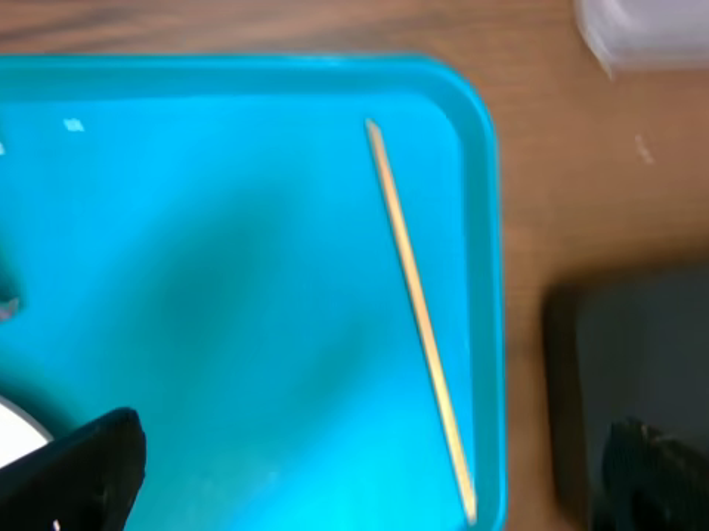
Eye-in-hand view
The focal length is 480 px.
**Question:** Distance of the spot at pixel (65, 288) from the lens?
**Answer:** Roughly 23.0 cm

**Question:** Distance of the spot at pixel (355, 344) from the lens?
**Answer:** Roughly 26.6 cm

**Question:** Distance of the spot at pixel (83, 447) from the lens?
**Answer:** Roughly 7.8 cm

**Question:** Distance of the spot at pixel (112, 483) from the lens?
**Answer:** Roughly 8.6 cm

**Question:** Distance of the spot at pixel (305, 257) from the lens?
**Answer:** Roughly 25.3 cm

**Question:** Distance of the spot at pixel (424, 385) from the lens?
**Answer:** Roughly 27.9 cm

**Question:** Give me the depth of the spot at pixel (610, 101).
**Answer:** Roughly 28.4 cm

